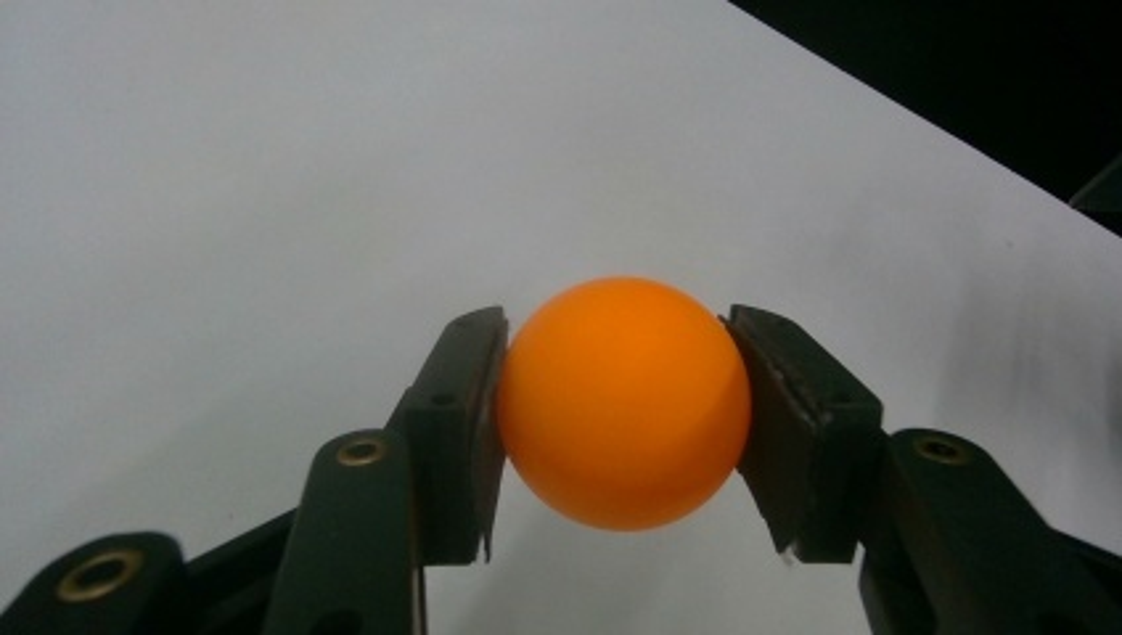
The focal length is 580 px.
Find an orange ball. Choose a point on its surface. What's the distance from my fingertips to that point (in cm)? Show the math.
Where the fingertips would meet: at (610, 355), depth ≈ 11.4 cm
Orange ball: at (625, 395), depth ≈ 6.7 cm
Forward = object depth − fingertip depth = 6.7 − 11.4 = -4.7 cm
Right of the fingertips ≈ -0.2 cm
Down from the fingertips ≈ 0.2 cm
Total distance = √(forward² + right² + down²) = √((-4.7)² + (-0.2)² + 0.2²) = 4.7 cm
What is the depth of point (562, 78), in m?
0.298
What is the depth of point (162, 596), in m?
0.052
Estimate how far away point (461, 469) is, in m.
0.069
